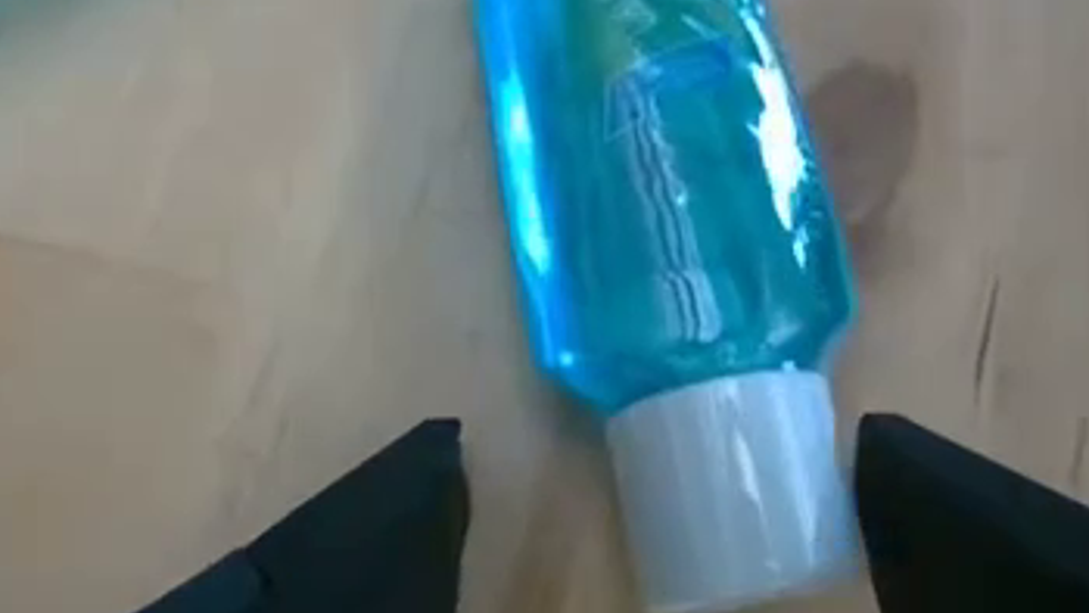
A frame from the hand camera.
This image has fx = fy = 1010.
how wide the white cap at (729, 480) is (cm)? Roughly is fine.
2 centimetres
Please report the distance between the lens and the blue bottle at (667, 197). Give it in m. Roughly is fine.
0.10 metres
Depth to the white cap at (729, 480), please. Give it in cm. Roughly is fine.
9 centimetres
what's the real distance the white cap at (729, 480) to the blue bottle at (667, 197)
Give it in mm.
29 millimetres
